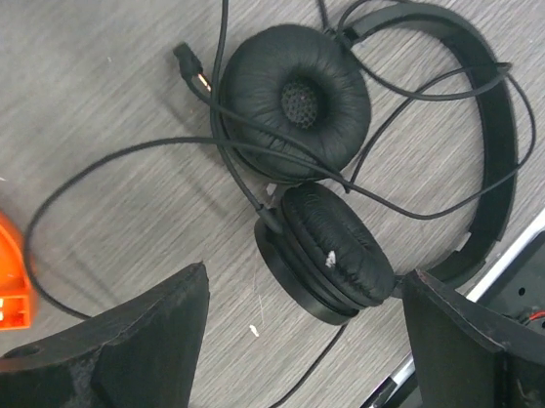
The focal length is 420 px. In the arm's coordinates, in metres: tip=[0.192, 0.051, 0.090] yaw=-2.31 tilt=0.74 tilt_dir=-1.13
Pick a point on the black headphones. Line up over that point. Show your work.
Black headphones: pixel (293, 81)
Spot straight below the gripper: (284, 259)
Offset right in the image ~ 0.009 m
Offset up in the image ~ 0.072 m
Image right, in the arm's axes = (cos(yaw), sin(yaw)) = (cos(-2.31), sin(-2.31)) = (-0.674, -0.739)
Image up, in the arm's axes = (-sin(yaw), cos(yaw)) = (0.739, -0.674)
Move = offset right * image right + offset up * image up = 0.009 * (-0.674, -0.739) + 0.072 * (0.739, -0.674) = (0.047, -0.055) m
Target = tip + move = (0.192, 0.051) + (0.047, -0.055) = (0.239, -0.004) m
Distance to move = sqrt(0.047**2 + (-0.055)**2) = 0.072 m
Lined up to begin with (within 0.02 m)? 0.072 >= 0.02, so no
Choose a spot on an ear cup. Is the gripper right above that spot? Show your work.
Ear cup: pixel (325, 224)
Spot straight below the gripper: (284, 259)
Offset right in the image ~ 0.018 m
Offset up in the image ~ 0.013 m
Image right, in the arm's axes = (cos(yaw), sin(yaw)) = (cos(-2.31), sin(-2.31)) = (-0.674, -0.739)
Image up, in the arm's axes = (-sin(yaw), cos(yaw)) = (0.739, -0.674)
Move = offset right * image right + offset up * image up = 0.018 * (-0.674, -0.739) + 0.013 * (0.739, -0.674) = (-0.003, -0.022) m
Target = tip + move = (0.192, 0.051) + (-0.003, -0.022) = (0.189, 0.029) m
Distance to move = sqrt((-0.003)**2 + (-0.022)**2) = 0.022 m
Lined up (within 0.02 m)? 0.022 >= 0.02, so no
